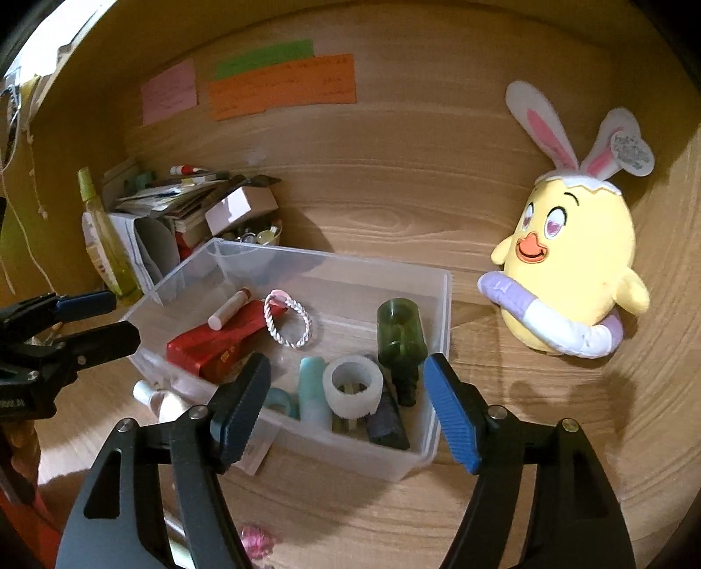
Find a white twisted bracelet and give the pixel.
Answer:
(287, 322)

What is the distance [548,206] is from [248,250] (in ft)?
0.981

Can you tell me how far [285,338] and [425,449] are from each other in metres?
0.187

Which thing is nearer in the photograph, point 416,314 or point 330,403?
point 330,403

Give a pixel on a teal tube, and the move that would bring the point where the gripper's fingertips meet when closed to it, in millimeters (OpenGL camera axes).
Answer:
(313, 394), offset (-26, -44, -68)

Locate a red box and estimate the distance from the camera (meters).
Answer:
(210,346), 0.213 meters

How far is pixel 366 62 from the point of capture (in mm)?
223

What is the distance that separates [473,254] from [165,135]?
0.525 m

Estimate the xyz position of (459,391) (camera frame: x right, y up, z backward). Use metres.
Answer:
(0.040, -0.035, -0.085)

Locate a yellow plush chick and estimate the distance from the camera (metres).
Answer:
(574, 263), 0.156 metres

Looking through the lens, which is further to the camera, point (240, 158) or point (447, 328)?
point (240, 158)

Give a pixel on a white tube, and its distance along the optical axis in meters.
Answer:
(154, 398), 0.185 meters

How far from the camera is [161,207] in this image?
251 mm

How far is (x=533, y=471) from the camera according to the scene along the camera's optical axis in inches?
5.40

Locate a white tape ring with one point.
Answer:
(353, 385)

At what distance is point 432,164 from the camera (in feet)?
0.919

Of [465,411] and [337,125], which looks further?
[337,125]

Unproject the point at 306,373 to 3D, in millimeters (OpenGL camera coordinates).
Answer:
(-33, -68, -215)

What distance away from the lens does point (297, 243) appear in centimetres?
39.5

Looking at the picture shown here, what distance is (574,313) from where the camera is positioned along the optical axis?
157mm

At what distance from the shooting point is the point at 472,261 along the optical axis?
0.336 m

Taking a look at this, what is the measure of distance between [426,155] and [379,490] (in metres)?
0.329

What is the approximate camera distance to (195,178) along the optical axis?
31.5cm
